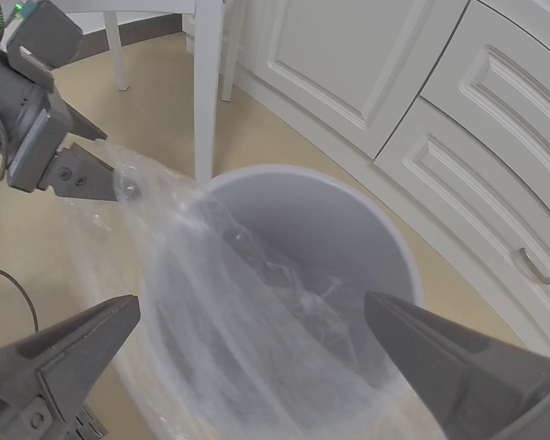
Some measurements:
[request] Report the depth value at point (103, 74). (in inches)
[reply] 23.6 in
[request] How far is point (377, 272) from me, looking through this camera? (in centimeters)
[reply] 24.1 cm
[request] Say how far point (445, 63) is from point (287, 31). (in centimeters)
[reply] 34.2 cm
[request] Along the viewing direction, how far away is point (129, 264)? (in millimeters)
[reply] 382 mm
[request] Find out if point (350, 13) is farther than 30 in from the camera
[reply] no
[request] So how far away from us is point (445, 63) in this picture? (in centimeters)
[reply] 29.7 cm
